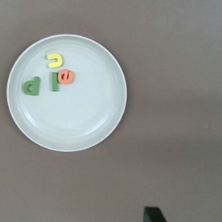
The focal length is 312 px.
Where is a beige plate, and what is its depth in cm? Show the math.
Pixel: (82, 124)
Edges: (6, 93), (127, 93)
Size in pixels = 127 - 6 = 121 px
Real size ≈ 19.9 cm
Distance = focal length · real size / size in pixels = 312 · 19.9 / 121 = 51.3 cm
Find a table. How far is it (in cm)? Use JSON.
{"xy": [218, 2], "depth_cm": 50.2}
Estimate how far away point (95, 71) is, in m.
0.523
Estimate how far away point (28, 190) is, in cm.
57.8
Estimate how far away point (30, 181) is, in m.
0.574
